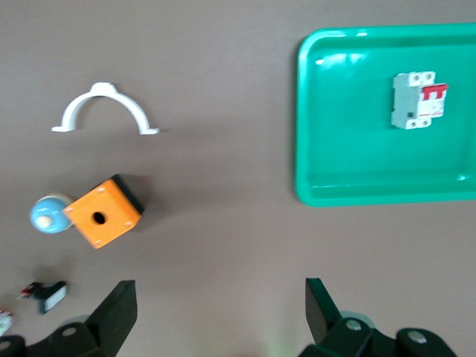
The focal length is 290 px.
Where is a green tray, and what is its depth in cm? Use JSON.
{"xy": [326, 149], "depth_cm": 46.7}
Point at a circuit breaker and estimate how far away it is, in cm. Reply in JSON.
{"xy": [417, 100], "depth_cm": 39.0}
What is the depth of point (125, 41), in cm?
40.8
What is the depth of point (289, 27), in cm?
41.2
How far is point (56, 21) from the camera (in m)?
0.398
